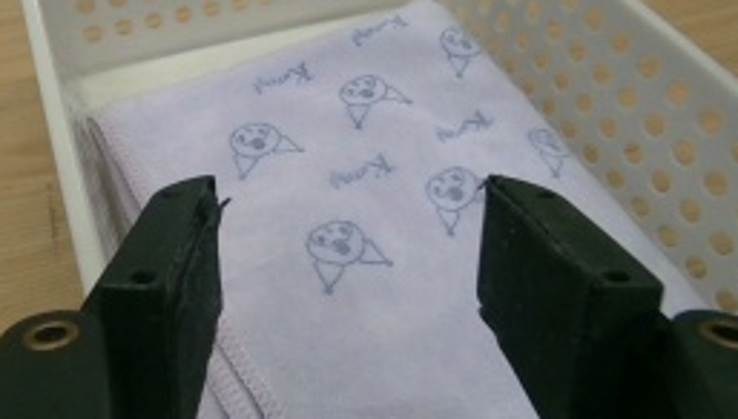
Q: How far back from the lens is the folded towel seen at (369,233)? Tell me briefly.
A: Roughly 223 millimetres from the viewpoint.
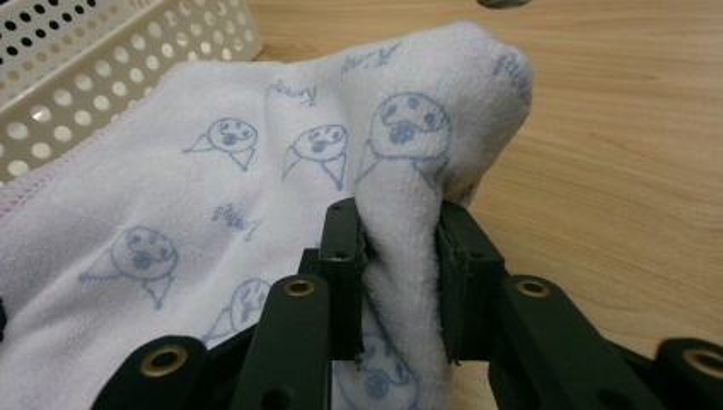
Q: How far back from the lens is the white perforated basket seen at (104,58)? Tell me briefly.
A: Roughly 227 millimetres from the viewpoint.
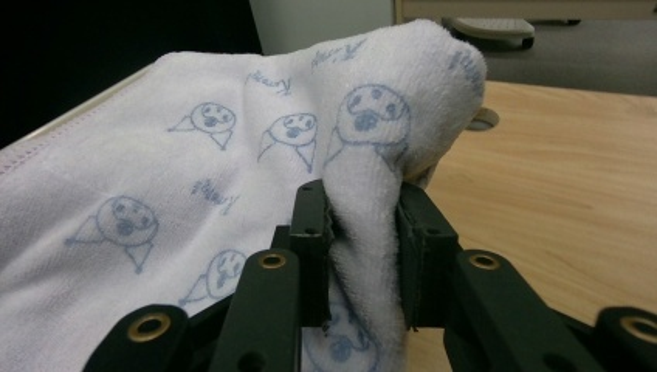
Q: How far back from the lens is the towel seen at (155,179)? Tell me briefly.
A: Roughly 118 millimetres from the viewpoint.
